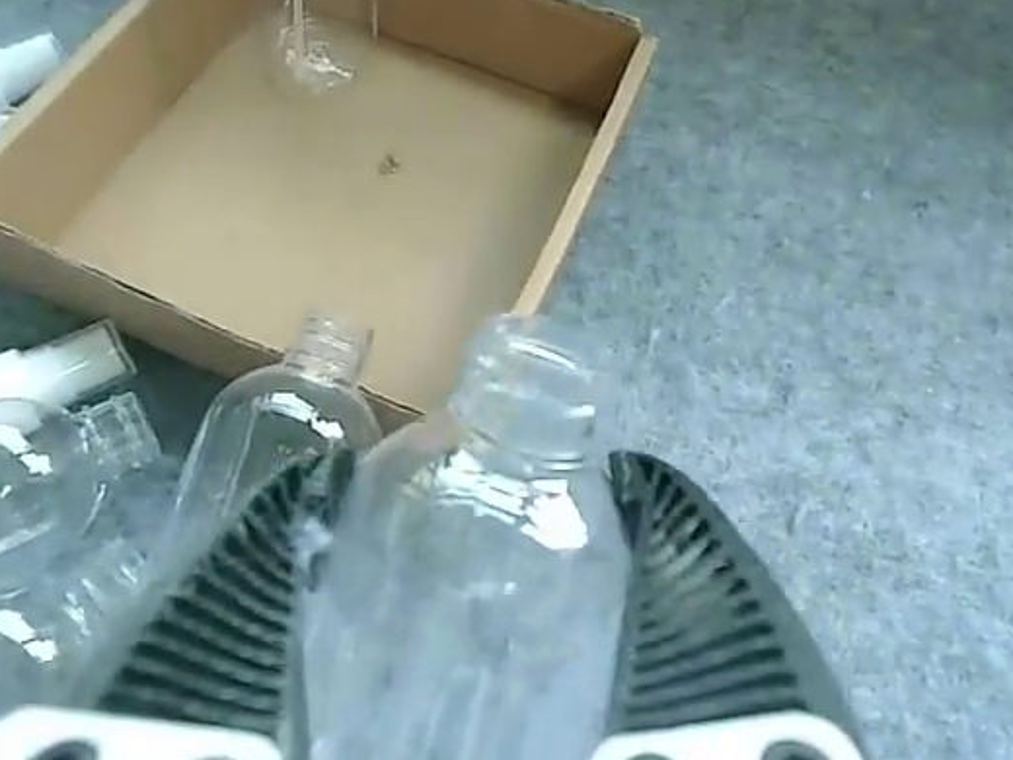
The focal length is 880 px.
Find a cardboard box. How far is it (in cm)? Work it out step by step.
Pixel: (174, 199)
Opposite edges: (82, 47), (562, 256)
Span in pixels = √((562 - 82)² + (256 - 47)²) = 524 px
Physical span ≈ 15.4 cm
Distance = focal length · physical span / span in pixels = 880 · 15.4 / 524 = 25.9 cm
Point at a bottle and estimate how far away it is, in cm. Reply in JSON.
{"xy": [300, 406], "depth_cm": 19.4}
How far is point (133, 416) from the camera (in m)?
0.226
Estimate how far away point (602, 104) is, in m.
0.316
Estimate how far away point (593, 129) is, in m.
0.316
